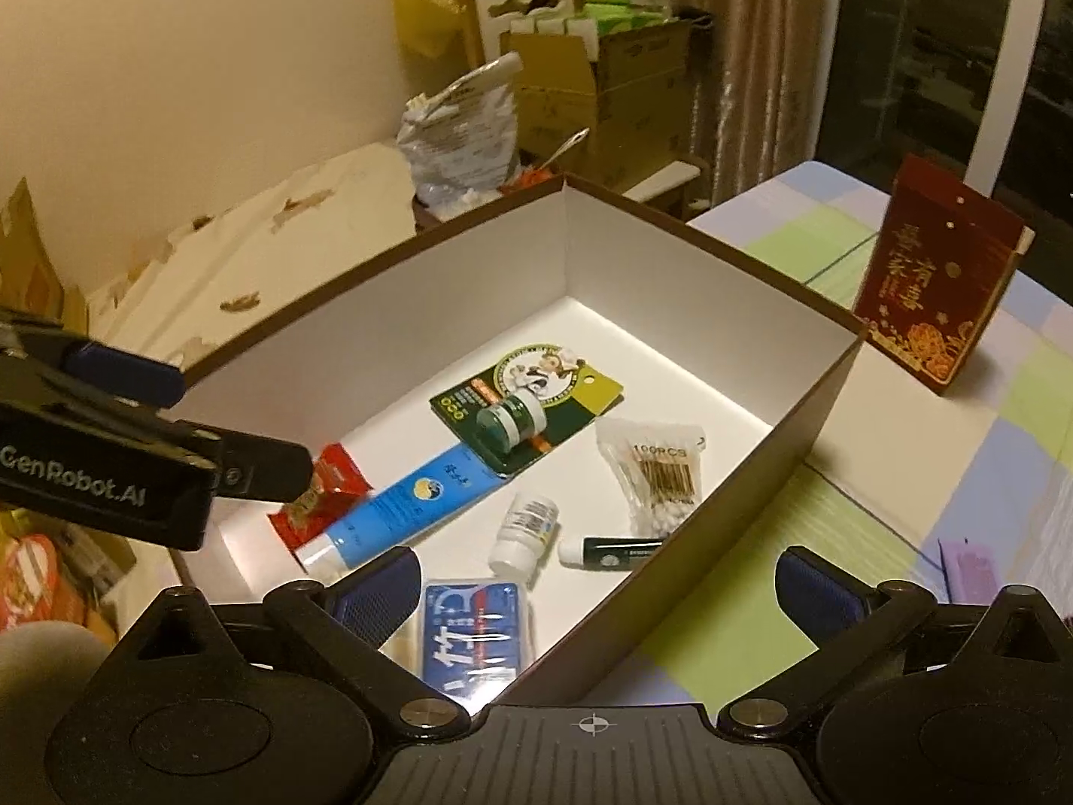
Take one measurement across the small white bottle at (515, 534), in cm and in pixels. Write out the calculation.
Actual span ≈ 2.8 cm
Opposite edges: (499, 527), (546, 548)
Span in pixels = √((546 − 499)² + (548 − 527)²) = 51 px
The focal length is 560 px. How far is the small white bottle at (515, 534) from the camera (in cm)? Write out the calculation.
Depth = focal length × actual span ÷ span in pixels = 560 × 2.8 ÷ 51 = 30.7 cm
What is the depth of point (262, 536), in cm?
32.4
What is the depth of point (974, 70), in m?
1.874
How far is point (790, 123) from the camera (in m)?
1.480
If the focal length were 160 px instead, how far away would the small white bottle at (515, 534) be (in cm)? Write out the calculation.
Depth = focal length × actual span ÷ span in pixels = 160 × 2.8 ÷ 51 = 8.8 cm
